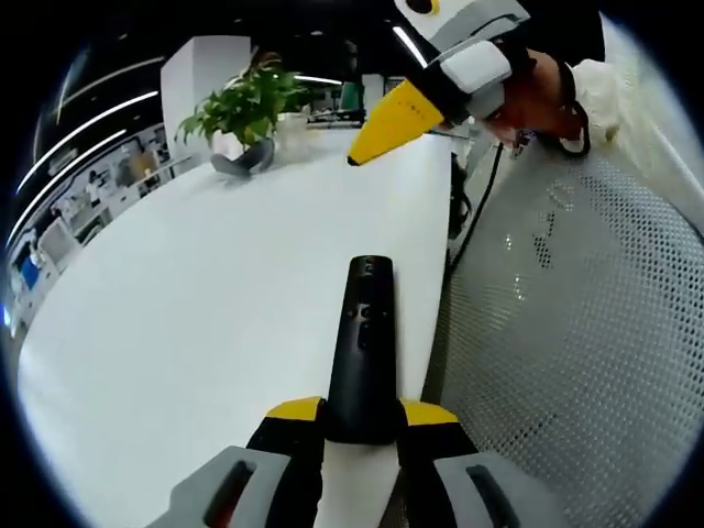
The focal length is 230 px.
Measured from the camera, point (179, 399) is 112 millimeters away.
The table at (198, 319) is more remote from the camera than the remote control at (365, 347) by 45 millimeters.
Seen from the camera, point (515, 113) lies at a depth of 94 millimeters.
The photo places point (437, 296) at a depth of 185 millimeters.
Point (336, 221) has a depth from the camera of 283 millimeters.
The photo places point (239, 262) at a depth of 225 millimeters.
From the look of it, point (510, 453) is 77 millimeters from the camera.
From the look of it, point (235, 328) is 163 millimeters from the camera.
